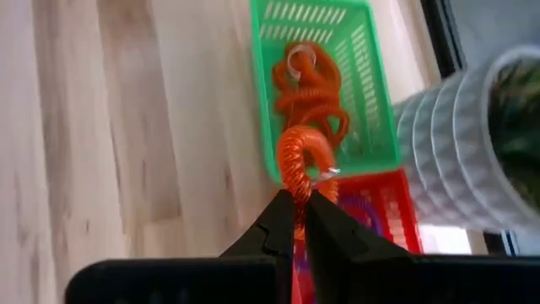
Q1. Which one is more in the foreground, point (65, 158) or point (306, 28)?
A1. Point (65, 158)

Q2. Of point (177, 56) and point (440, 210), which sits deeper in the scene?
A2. Point (177, 56)

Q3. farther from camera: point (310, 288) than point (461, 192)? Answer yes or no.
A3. Yes

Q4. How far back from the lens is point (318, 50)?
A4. 261 mm

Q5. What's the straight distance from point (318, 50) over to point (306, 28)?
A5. 24 mm

